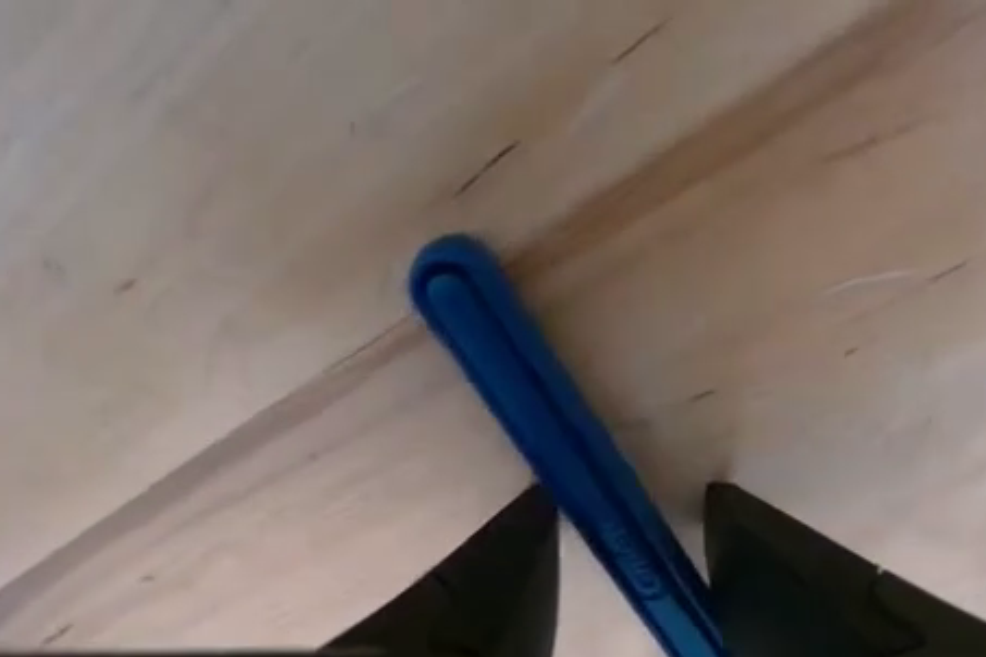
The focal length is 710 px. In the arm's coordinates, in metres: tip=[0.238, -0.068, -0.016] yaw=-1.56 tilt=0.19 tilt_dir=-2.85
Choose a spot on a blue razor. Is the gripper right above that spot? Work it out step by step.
Blue razor: at (556, 444)
Spot straight below the gripper: (636, 520)
Gap right in the image ≈ -0.013 m
Gap up in the image ≈ 0.020 m
Image right, in the arm's axes = (cos(yaw), sin(yaw)) = (cos(-1.56), sin(-1.56)) = (0.011, -1.000)
Image up, in the arm's axes = (-sin(yaw), cos(yaw)) = (1.000, 0.011)
Move = gap right × image right + gap up × image up = -0.013 × (0.011, -1.000) + 0.020 × (1.000, 0.011) = (0.020, 0.013) m
Target = tip + move = (0.238, -0.068) + (0.020, 0.013) = (0.258, -0.055) m
Distance to move = √(0.020² + 0.013²) = 0.024 m
Lined up (within 0.02 m)? 0.024 ≥ 0.02, so no
